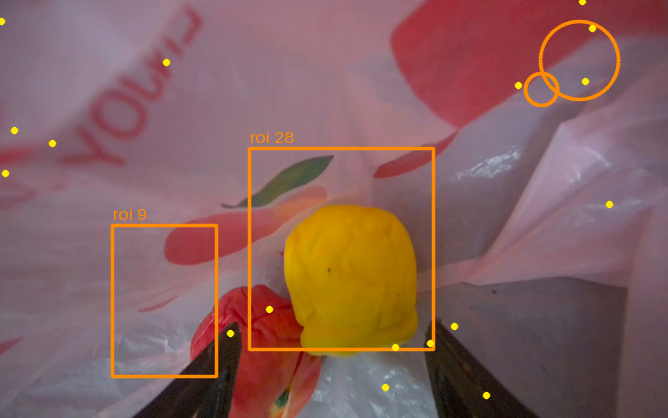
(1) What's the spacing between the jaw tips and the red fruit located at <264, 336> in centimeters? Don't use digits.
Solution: four centimetres
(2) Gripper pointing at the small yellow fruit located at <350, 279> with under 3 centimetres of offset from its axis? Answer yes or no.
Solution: yes
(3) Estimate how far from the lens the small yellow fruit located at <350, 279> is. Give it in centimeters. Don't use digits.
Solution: ten centimetres
